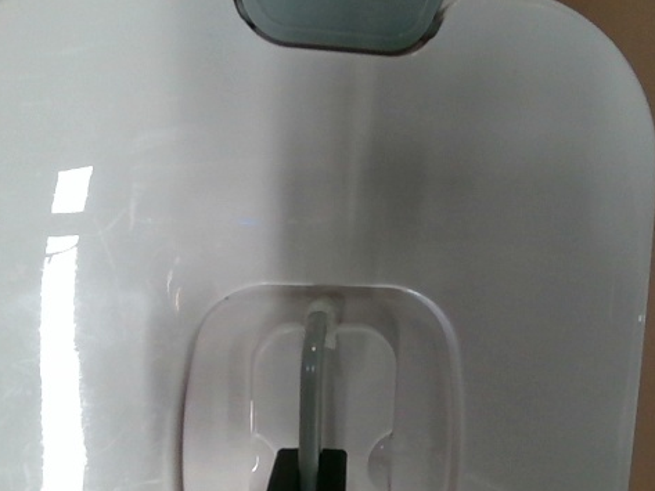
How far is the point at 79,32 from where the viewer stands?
169mm

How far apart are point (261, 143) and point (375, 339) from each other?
0.251 feet

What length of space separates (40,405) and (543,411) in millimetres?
175

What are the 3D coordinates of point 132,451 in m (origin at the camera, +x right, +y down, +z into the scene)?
(-0.065, 0.069, 0.177)

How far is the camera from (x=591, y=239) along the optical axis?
0.192 meters

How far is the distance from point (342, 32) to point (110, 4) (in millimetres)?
72

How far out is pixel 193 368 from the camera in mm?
180

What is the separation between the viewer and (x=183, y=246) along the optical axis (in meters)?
0.177

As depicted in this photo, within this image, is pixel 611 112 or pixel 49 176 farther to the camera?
pixel 611 112

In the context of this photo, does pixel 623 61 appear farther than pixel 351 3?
Yes

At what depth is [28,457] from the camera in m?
0.173

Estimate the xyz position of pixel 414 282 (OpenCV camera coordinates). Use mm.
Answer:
(30, 13, 186)

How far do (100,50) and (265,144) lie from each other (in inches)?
2.25

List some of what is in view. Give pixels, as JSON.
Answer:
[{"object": "clear recessed handle", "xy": [316, 356]}]

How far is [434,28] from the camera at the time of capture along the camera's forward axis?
0.181m

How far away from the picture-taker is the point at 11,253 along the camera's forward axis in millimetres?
170

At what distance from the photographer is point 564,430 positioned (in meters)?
0.194
